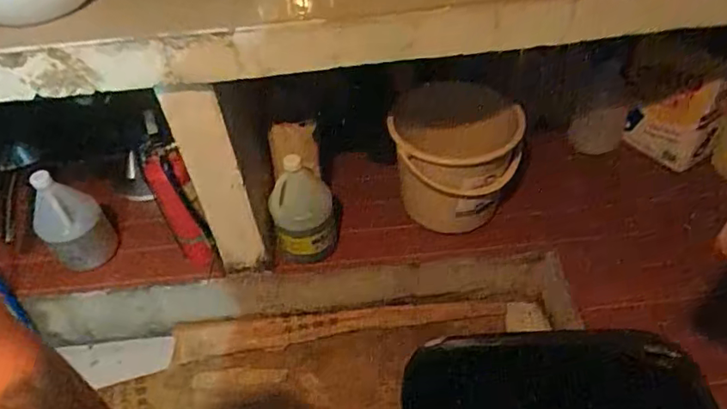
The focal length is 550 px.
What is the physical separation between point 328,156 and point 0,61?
0.710 m

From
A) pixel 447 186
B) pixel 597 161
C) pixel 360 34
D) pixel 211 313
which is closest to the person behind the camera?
pixel 360 34

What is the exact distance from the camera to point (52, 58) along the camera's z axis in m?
0.928

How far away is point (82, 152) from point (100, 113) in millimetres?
182

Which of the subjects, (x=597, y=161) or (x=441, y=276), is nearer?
(x=441, y=276)

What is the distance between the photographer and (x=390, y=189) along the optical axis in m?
1.428

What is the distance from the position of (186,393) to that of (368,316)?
1.635 ft

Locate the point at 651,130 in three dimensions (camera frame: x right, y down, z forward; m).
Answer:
(0.767, -0.198, 1.469)

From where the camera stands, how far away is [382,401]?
4.546 ft

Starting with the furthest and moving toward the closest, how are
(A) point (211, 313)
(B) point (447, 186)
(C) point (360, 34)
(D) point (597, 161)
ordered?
(D) point (597, 161) > (A) point (211, 313) > (B) point (447, 186) > (C) point (360, 34)

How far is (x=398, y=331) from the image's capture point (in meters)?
1.446

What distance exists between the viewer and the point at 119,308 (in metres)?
1.383

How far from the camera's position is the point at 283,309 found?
1.425 meters

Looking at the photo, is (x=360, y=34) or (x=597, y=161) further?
(x=597, y=161)

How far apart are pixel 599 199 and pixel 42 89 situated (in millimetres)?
1413

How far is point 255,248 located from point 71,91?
0.507m

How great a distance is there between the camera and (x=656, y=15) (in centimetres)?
102.9

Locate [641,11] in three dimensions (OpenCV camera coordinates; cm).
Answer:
(50.5, -35.1, 100.4)

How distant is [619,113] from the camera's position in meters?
1.459

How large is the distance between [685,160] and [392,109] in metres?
0.866

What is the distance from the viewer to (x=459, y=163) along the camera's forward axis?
1.222 m

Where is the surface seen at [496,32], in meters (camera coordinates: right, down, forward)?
(0.244, -0.317, 1.015)
